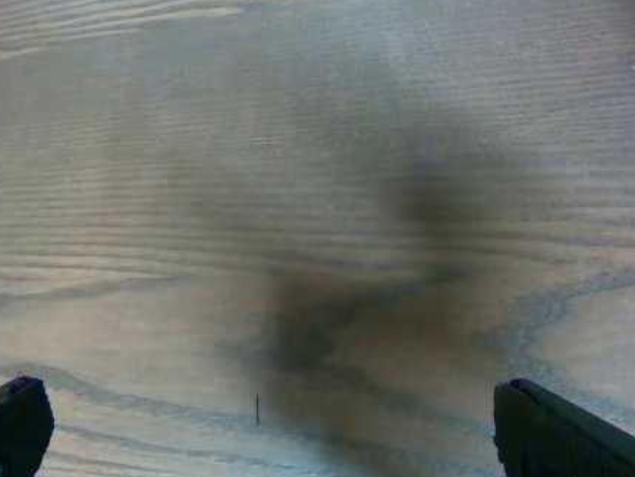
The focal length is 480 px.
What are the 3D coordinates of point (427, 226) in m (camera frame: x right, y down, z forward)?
(0.053, -0.006, 0.239)

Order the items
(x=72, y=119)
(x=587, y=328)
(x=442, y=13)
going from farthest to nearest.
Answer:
1. (x=72, y=119)
2. (x=442, y=13)
3. (x=587, y=328)

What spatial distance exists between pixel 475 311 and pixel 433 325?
1.9 centimetres

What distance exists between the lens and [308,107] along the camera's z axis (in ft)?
0.900

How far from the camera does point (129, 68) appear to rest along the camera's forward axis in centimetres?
31.2

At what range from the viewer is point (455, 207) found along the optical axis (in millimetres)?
240

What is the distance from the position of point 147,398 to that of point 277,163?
14.3cm

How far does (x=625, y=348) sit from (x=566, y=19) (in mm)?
169

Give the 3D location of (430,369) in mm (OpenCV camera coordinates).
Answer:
(49, 58, 217)

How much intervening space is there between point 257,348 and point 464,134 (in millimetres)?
150

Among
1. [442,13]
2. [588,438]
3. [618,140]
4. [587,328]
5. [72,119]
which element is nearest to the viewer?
[588,438]

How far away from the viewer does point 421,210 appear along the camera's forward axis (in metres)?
0.242

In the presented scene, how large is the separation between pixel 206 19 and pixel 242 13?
0.086 feet

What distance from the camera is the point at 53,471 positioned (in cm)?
23.0

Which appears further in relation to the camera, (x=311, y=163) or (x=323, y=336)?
(x=311, y=163)

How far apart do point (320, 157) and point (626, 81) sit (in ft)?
0.498

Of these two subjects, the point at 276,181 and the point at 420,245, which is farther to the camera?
the point at 276,181

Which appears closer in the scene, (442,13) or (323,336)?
(323,336)

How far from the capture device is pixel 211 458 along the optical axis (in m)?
0.219

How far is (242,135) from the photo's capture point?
10.90 inches

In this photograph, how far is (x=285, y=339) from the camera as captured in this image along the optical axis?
0.232m

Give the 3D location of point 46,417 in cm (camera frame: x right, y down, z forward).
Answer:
(-5.8, 3.9, 9.6)

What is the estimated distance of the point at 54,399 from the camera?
0.242 m
